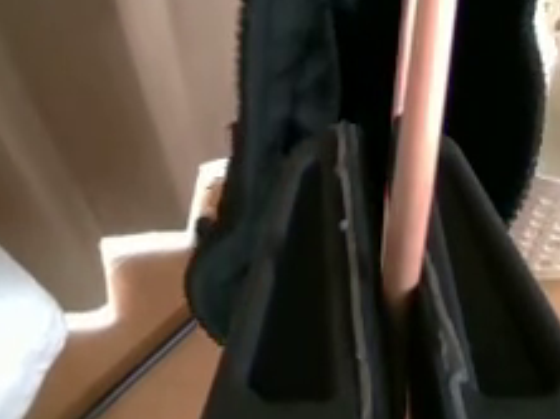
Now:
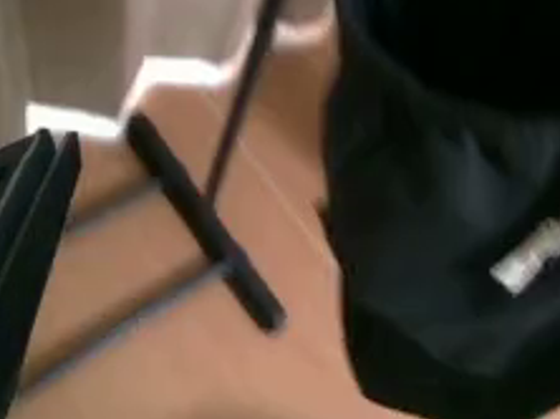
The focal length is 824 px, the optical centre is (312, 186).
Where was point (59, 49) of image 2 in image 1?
[107, 176]
